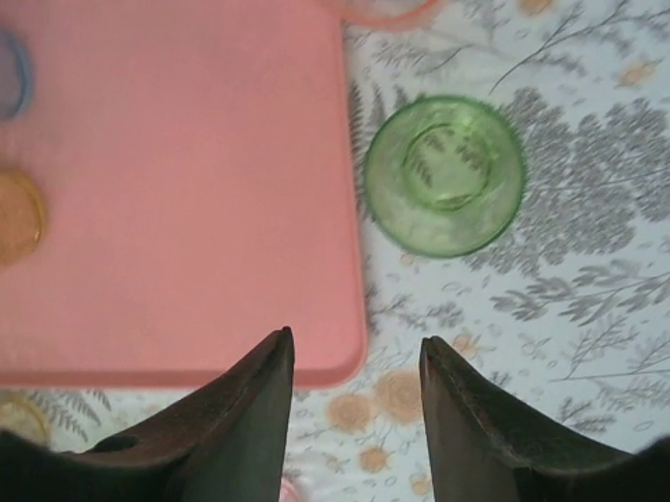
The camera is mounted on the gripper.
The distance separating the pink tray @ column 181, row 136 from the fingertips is ten inches.
